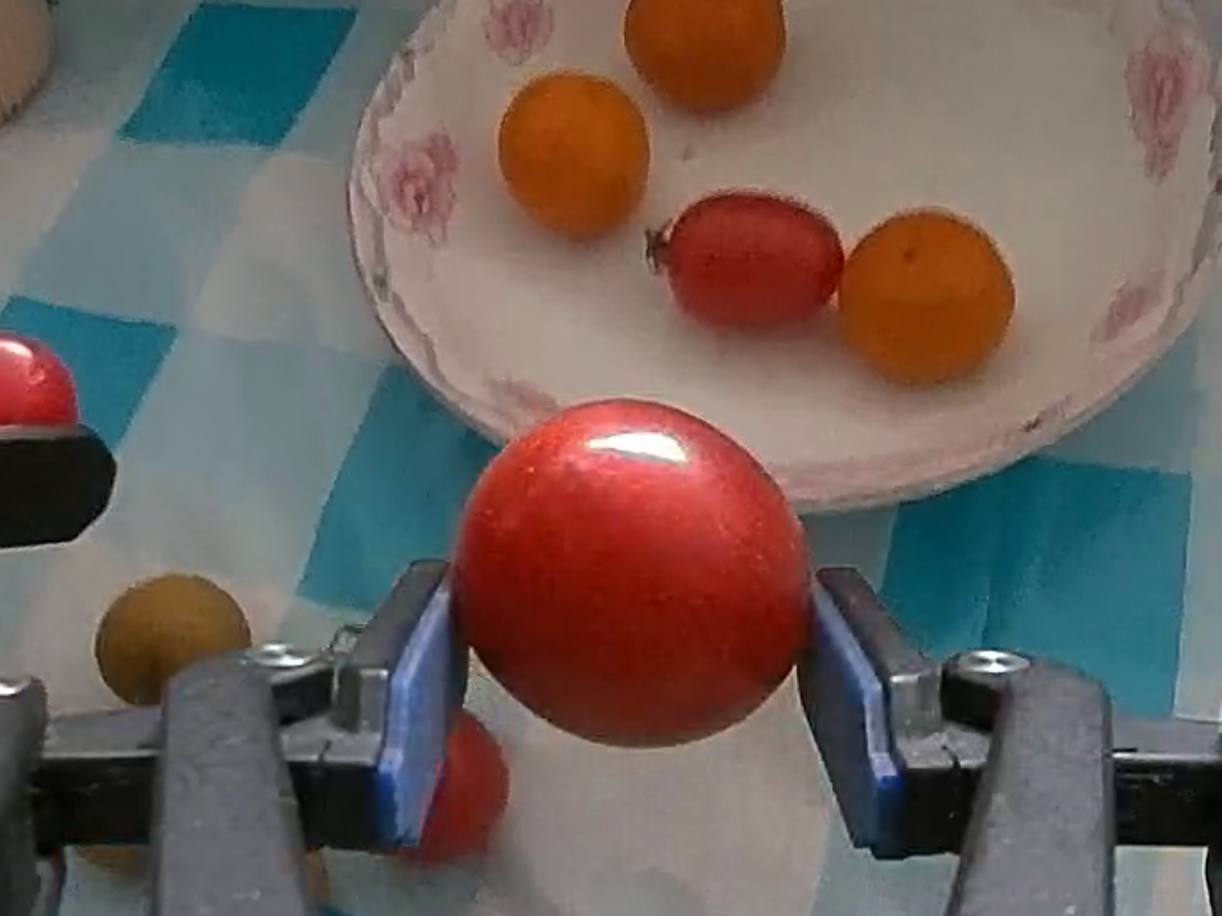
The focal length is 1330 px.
Input: If the two were slid sideways, each keeping its distance from the camera, until they overlapped in the picture, which of the small red tomato at (753, 262) or the cherry tomato at (623, 559) would be on top?
Output: The cherry tomato.
Input: If someone wrongly assumed the cherry tomato at (623, 559) and the small red tomato at (753, 262) were equally far from the camera, would they overestimate or underestimate how big the cherry tomato at (623, 559) is compared with the small red tomato at (753, 262)?
Output: Overestimate.
